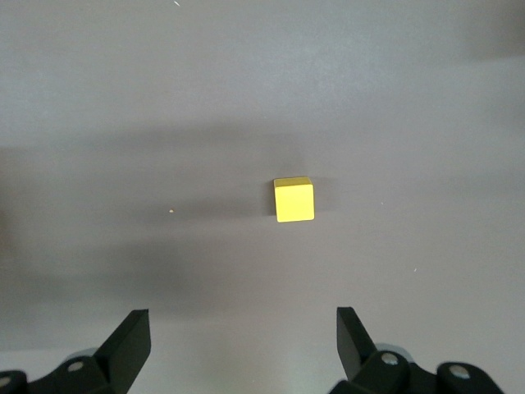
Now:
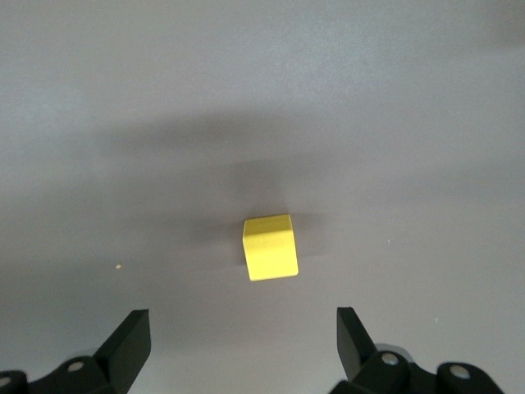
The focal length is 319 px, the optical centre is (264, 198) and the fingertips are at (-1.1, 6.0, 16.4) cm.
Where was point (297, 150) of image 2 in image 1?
[317, 127]
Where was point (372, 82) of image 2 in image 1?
[377, 79]
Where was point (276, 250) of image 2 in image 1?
[299, 198]
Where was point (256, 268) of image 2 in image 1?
[282, 211]
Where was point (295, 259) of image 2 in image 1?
[312, 207]
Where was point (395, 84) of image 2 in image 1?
[394, 82]
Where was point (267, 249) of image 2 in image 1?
[292, 197]
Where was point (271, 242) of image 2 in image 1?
[296, 192]
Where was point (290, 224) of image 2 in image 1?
[310, 181]
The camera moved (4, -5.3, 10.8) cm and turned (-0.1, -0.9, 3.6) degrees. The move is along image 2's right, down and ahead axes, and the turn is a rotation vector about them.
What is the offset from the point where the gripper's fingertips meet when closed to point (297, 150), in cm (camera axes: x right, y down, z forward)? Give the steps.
Same point in image 1: (317, 127)
Lens distortion: small
Without the rotation = (317, 127) rotated by (0.1, 0.9, -3.6) degrees = (318, 123)
Parallax in y = 123 - 150 = -27 px
Pixels from centre = 123 - 198 = -75 px
Depth = (focal length · move down - pixels from centre · move ahead) / parallax = (319 · (-5.3) - (-75) · 10.8) / (-27) = (-1690.7 - (-810)) / (-27) = -880.7 / (-27) = 32.6 cm
Right of the camera = (x - centre x) · depth / focal length = (297 - 264) · 32.6 / 319 = 3.4 cm
Down from the camera = (y - centre y) · depth / focal length = (150 - 198) · 32.6 / 319 = -4.9 cm
Offset = (right, down, depth) - fingertips = (3.4, -4.9, 32.6) - (-1.1, 6.0, 16.4) = (4.5, -10.9, 16.2) cm
If I closed now, would that point be between the fingertips? no
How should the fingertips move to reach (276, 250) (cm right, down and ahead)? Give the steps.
Same point in image 1: (299, 198)
Lens distortion: small
Without the rotation = (299, 198) rotated by (0.1, 0.9, -3.6) degrees = (304, 195)
Parallax in y = 195 - 250 = -55 px
Pixels from centre = 195 - 198 = -3 px
Depth = (focal length · move down - pixels from centre · move ahead) / parallax = (319 · (-5.3) - (-3) · 10.8) / (-55) = (-1690.7 - (-32.4)) / (-55) = -1658.3 / (-55) = 30.2 cm
Right of the camera = (x - centre x) · depth / focal length = (276 - 264) · 30.2 / 319 = 1.1 cm
Down from the camera = (y - centre y) · depth / focal length = (250 - 198) · 30.2 / 319 = 4.9 cm
Offset = (right, down, depth) - fingertips = (1.1, 4.9, 30.2) - (-1.1, 6.0, 16.4) = (2.2, -1.1, 13.8) cm
If I closed now, would that point be between the fingertips? no
